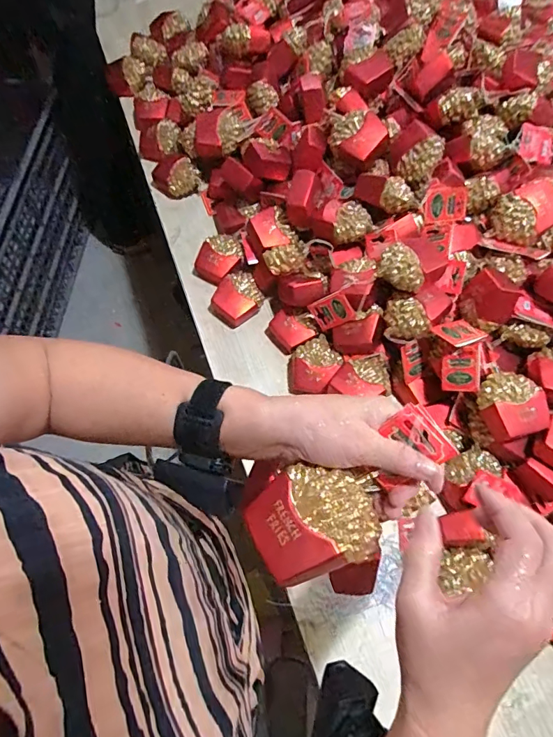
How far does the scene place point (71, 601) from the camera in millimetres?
198

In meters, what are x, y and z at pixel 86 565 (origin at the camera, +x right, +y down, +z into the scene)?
(-0.096, 0.099, 0.212)

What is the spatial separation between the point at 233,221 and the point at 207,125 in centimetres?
16.9

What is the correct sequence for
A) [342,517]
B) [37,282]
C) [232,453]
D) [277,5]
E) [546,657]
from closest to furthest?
[342,517] → [232,453] → [546,657] → [277,5] → [37,282]

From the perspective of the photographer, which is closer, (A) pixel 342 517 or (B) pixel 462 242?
(A) pixel 342 517

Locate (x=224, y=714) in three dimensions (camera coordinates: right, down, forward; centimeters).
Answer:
(-3.2, 21.3, 26.1)

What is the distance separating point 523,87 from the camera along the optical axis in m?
0.673

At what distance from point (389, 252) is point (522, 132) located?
271mm

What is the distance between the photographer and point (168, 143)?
2.621ft

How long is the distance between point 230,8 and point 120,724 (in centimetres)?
108.3

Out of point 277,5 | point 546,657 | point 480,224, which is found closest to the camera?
point 546,657

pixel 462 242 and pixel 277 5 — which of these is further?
pixel 277 5

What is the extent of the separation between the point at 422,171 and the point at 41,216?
1213 mm

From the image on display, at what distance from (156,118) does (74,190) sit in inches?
23.83

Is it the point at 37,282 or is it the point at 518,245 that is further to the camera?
the point at 37,282

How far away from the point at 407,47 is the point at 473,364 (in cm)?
52.3

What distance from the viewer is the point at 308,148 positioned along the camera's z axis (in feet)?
2.156

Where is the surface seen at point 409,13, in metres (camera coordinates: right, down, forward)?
(0.215, -0.576, 0.715)

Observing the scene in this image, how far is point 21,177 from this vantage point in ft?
3.952

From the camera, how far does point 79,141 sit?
1162mm

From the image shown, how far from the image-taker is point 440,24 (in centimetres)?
76.4

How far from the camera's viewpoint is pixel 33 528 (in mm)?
196

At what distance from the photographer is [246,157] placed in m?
0.697
